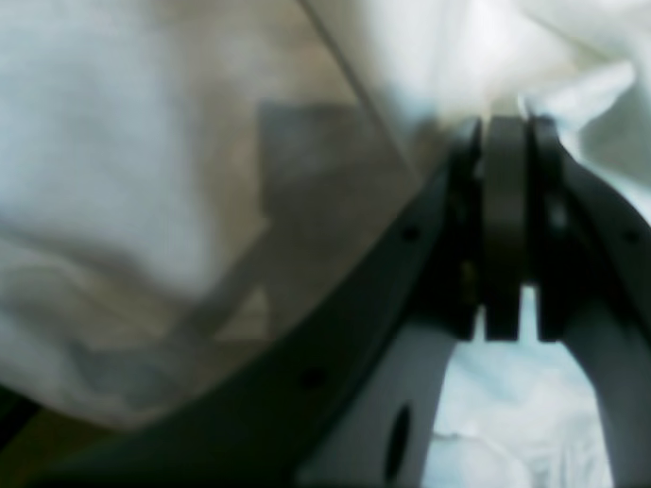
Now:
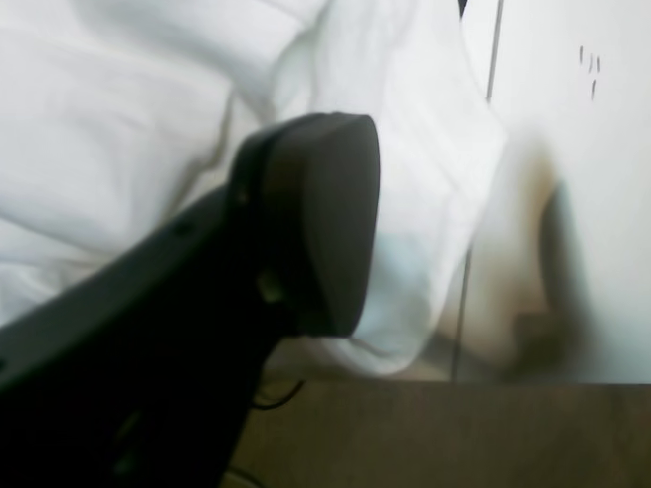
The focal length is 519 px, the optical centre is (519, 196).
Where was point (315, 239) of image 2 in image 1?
on the gripper
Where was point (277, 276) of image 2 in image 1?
on the gripper
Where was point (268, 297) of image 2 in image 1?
on the gripper
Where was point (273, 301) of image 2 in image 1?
on the gripper
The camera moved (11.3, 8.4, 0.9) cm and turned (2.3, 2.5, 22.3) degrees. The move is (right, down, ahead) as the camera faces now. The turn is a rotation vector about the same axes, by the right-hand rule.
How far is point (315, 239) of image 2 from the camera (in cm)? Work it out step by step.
In image 1: it moves with the camera, so can't triangulate
Estimated depth ≈ 7.9 cm
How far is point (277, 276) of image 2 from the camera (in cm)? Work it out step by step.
In image 1: it moves with the camera, so can't triangulate
Estimated depth ≈ 7.6 cm
